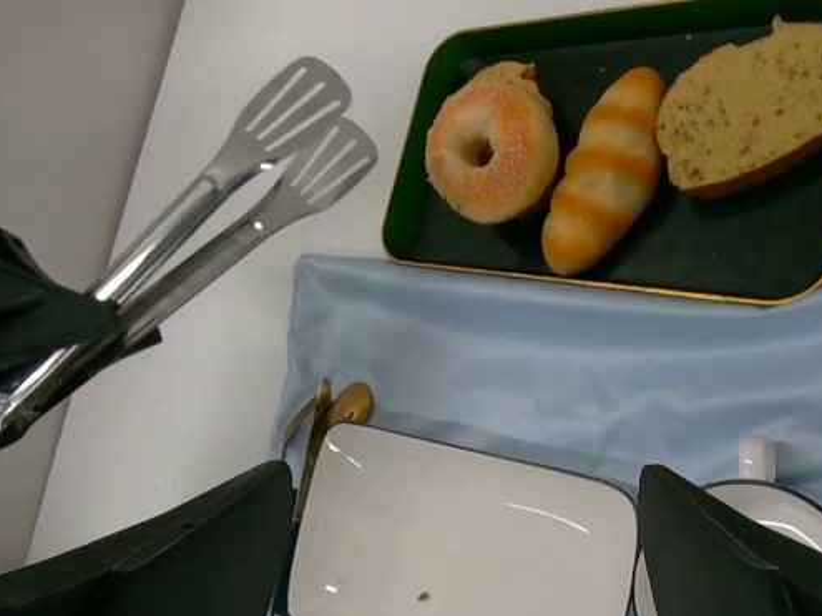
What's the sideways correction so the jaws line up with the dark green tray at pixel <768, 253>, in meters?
Right: 0.159 meters
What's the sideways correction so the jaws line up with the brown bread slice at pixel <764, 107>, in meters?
Right: 0.152 meters
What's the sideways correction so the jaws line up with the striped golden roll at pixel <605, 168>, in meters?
Right: 0.072 meters
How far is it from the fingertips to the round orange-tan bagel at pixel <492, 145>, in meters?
Roughly 0.301 meters
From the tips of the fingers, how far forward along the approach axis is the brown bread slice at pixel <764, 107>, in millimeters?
Roughly 259 millimeters
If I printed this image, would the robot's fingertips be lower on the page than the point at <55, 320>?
Yes
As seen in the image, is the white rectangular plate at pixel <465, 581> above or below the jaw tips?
Below
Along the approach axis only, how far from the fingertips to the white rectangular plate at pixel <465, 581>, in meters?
Roughly 0.093 meters
